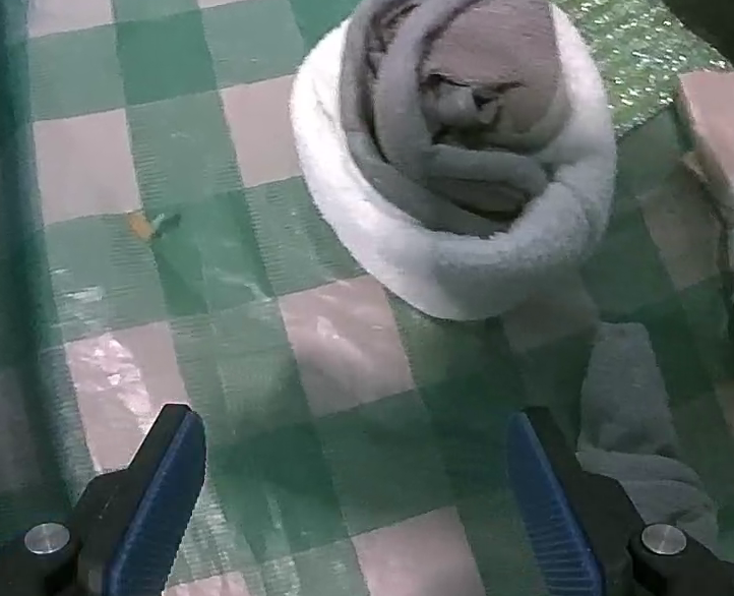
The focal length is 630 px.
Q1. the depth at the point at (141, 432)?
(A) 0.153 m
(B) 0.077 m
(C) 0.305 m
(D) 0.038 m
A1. A

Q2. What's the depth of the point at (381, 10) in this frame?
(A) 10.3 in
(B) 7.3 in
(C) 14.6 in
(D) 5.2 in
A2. D

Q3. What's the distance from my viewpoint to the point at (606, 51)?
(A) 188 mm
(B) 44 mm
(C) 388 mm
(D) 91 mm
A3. A

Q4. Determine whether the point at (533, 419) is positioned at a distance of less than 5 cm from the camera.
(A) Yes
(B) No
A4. B

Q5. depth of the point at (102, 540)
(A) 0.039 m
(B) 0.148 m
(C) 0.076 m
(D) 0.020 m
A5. C

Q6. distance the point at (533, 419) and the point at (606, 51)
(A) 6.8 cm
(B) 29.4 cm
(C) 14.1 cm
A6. C

